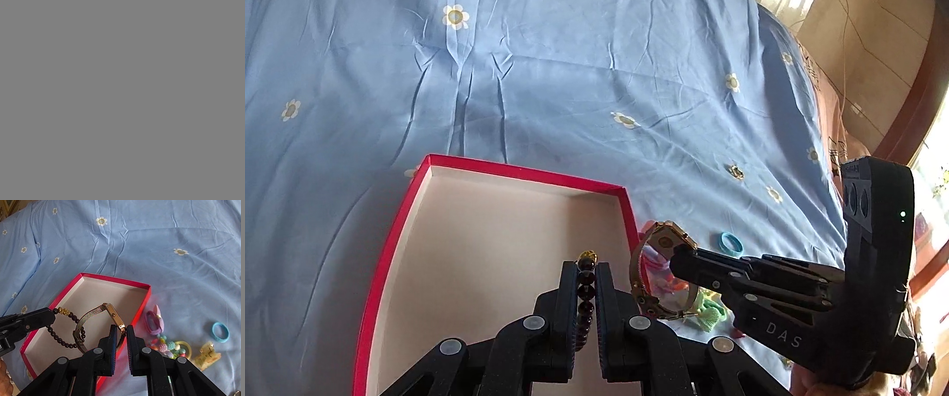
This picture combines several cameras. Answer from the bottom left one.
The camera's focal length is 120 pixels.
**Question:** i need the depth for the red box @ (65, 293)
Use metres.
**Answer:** Roughly 0.291 metres.

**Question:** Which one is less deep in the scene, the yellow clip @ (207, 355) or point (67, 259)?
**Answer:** The yellow clip @ (207, 355) is the nearer one.

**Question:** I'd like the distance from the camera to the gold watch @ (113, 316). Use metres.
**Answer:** It's roughly 0.117 metres from the lens.

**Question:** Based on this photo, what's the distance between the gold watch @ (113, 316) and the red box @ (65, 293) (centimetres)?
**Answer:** About 22.7 centimetres.

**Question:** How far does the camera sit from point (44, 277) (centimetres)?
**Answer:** About 48.2 centimetres.

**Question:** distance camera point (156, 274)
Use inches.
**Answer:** Roughly 10.1 inches.

